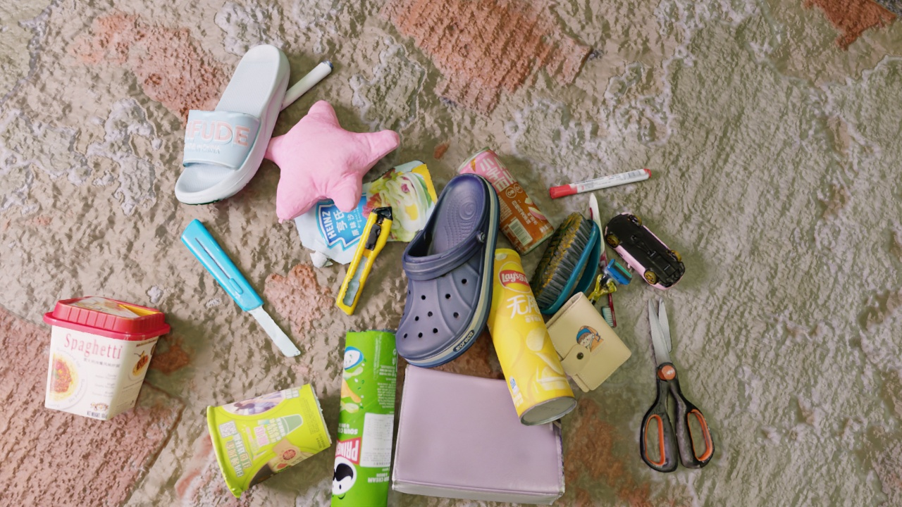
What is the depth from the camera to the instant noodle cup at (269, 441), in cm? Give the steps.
Opposite edges: (215, 454), (324, 420)
True size across the line of sight ≈ 13.6 cm
Apparent size = √((324 − 215)² + (454 − 420)²) = 114 px
Focal length ≈ 650 px
Distance from the camera = focal length × true size ÷ apparent size = 650 × 13.6 ÷ 114 = 77.5 cm
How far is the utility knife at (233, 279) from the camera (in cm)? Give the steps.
Opposite edges: (187, 225), (292, 356)
True size across the line of sight ≈ 21.8 cm
Apparent size = √((292 − 187)² + (356 − 225)²) = 168 px
Distance from the camera = focal length × true size ÷ apparent size = 650 × 21.8 ÷ 168 = 84.3 cm
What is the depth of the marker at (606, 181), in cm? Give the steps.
Opposite edges: (549, 193), (651, 172)
True size across the line of sight ≈ 14.5 cm
Apparent size = √((651 − 549)² + (193 − 172)²) = 104 px
Distance from the camera = focal length × true size ÷ apparent size = 650 × 14.5 ÷ 104 = 90.6 cm
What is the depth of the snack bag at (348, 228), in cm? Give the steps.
Opposite edges: (304, 247), (434, 187)
True size across the line of sight ≈ 19.1 cm
Apparent size = √((434 − 304)² + (247 − 187)²) = 143 px
Distance from the camera = focal length × true size ÷ apparent size = 650 × 19.1 ÷ 143 = 86.8 cm
